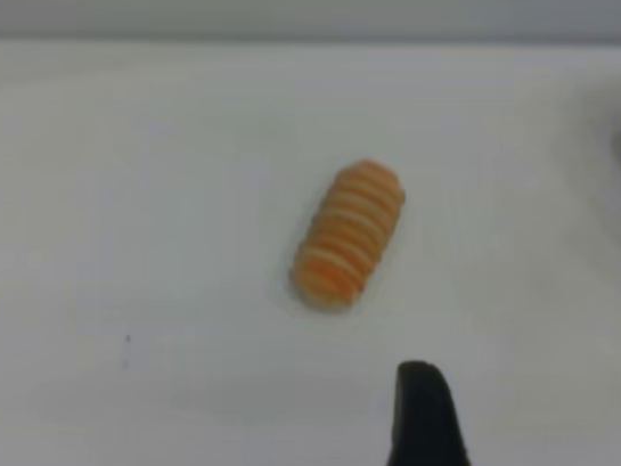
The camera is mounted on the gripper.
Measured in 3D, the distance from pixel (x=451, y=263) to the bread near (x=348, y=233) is four inches.
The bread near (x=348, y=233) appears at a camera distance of twenty-one inches.
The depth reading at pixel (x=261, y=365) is twenty inches.
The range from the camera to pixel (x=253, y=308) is twenty-one inches.
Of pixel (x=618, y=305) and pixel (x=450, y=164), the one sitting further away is pixel (x=450, y=164).
